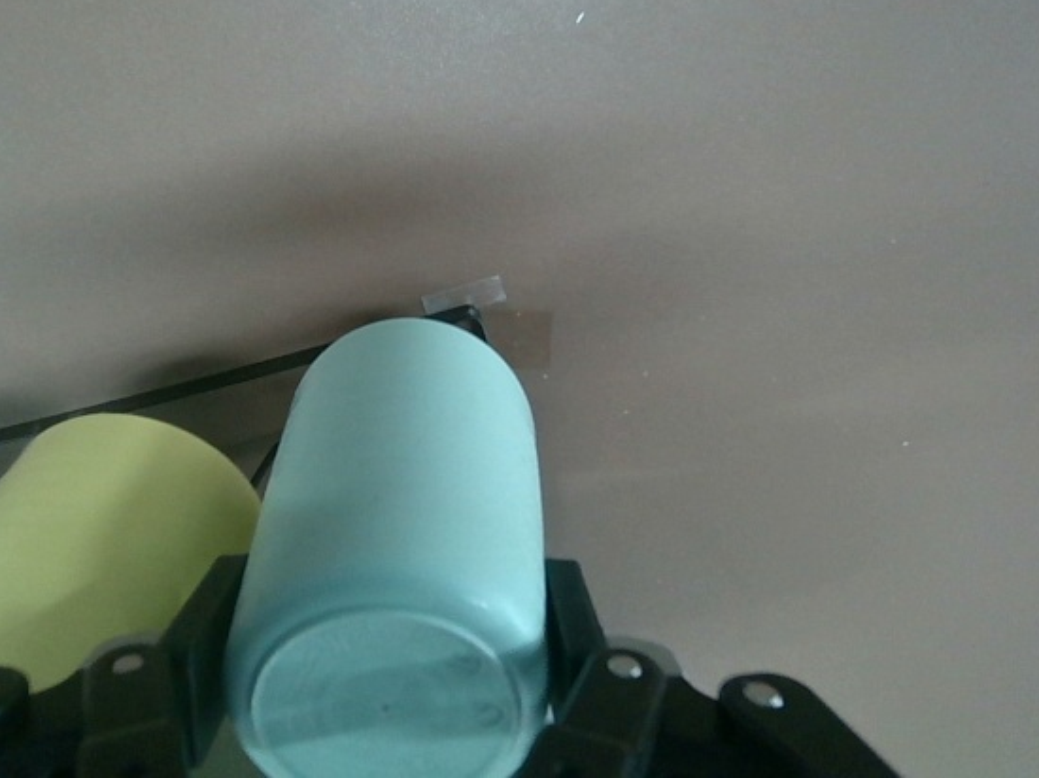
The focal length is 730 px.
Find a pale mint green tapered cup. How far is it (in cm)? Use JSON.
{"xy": [390, 650], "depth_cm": 12.1}
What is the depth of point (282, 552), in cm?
13.4
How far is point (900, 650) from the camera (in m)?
0.34
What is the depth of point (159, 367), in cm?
27.8
